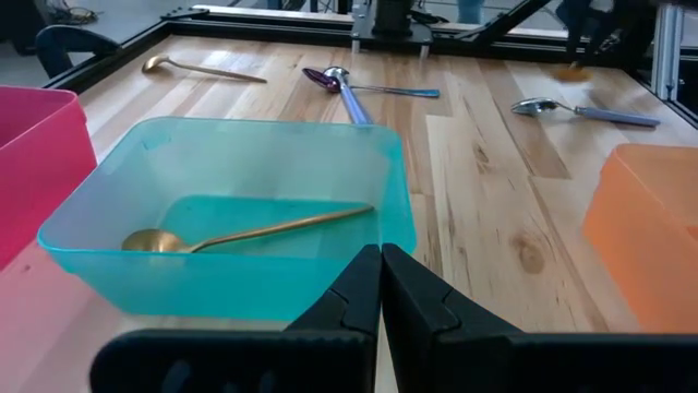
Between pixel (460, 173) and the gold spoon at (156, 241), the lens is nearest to the gold spoon at (156, 241).
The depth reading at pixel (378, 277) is 8.1 centimeters.
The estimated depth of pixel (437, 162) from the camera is 34.1 centimeters.
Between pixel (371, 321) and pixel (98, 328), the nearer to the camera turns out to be pixel (371, 321).
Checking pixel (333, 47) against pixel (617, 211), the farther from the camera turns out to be pixel (333, 47).
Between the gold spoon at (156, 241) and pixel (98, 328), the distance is 5.7 centimeters.
